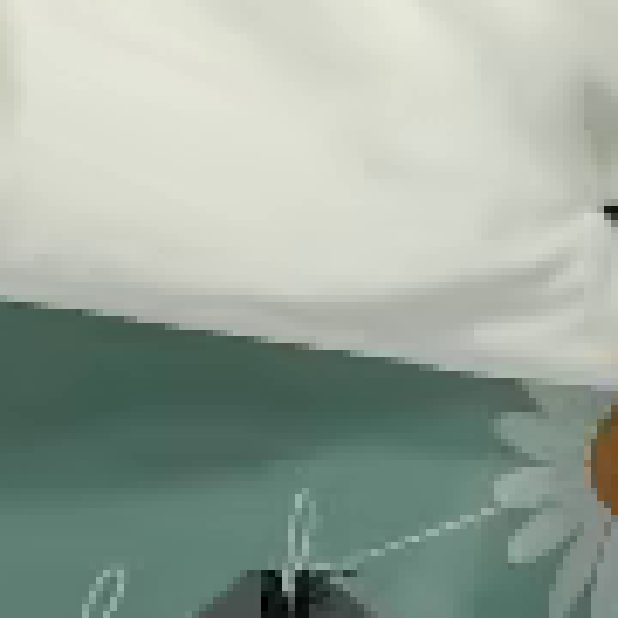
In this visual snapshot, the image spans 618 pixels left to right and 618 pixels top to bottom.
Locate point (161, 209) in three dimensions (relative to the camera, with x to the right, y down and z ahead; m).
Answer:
(-0.041, -0.028, 0.462)

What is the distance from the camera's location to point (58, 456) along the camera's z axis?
1.472 ft

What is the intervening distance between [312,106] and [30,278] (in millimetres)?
101

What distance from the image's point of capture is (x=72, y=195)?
0.45 meters

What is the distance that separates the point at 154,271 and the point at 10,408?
0.06 meters

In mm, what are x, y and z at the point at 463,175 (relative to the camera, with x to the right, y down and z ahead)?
(48, -41, 513)

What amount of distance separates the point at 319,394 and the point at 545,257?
0.09 meters

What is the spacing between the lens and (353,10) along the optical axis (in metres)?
0.49

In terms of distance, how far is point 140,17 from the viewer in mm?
455

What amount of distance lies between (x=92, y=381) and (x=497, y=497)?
0.487 feet

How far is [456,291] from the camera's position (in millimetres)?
513

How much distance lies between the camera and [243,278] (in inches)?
18.77

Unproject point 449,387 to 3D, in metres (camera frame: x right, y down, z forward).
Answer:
(0.044, 0.025, 0.518)

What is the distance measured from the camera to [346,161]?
0.49 metres

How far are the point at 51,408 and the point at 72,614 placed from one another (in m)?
0.06

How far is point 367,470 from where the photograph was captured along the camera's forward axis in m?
0.50

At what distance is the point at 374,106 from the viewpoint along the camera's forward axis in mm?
498

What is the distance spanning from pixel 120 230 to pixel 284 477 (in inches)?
3.54
